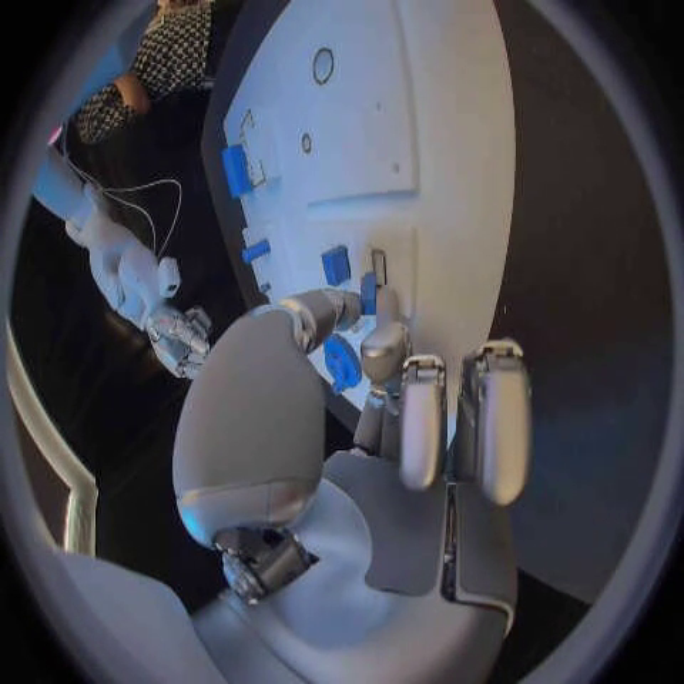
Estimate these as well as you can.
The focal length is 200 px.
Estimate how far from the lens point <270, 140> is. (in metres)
0.144 metres
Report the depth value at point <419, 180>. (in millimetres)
87 millimetres
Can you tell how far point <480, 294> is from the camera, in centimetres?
9.2 centimetres
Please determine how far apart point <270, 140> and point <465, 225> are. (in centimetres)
19.0 centimetres
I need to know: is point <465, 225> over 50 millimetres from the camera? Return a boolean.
true
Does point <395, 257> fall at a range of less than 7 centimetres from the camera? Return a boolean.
false
